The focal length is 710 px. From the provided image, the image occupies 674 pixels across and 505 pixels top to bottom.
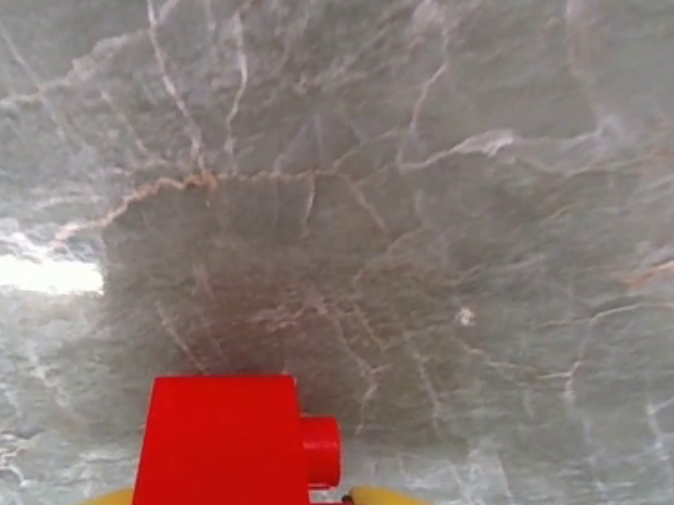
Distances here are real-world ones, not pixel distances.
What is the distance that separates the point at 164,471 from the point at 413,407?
0.135 feet

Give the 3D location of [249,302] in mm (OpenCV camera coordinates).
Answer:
(-12, 7, 98)

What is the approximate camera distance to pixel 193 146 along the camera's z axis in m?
0.090

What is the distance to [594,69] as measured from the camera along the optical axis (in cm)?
8.9

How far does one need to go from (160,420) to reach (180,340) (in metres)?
0.016

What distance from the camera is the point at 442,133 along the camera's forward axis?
9.1 centimetres

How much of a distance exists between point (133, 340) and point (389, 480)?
45 millimetres

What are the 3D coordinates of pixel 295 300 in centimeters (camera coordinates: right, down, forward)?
(-0.6, 0.7, 9.9)

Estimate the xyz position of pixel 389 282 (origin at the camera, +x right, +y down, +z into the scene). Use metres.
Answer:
(0.007, 0.004, 0.098)

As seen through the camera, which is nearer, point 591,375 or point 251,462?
point 251,462

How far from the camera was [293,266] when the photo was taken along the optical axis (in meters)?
0.097

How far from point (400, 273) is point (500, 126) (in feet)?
0.075

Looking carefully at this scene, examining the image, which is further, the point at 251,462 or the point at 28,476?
the point at 28,476

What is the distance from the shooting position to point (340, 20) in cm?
8.5

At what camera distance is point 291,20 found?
8.5cm

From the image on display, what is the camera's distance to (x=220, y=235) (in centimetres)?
9.4

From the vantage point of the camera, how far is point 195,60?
8.6cm

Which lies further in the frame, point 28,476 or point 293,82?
point 28,476

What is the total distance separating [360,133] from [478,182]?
17mm

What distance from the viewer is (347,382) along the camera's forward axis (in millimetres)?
104
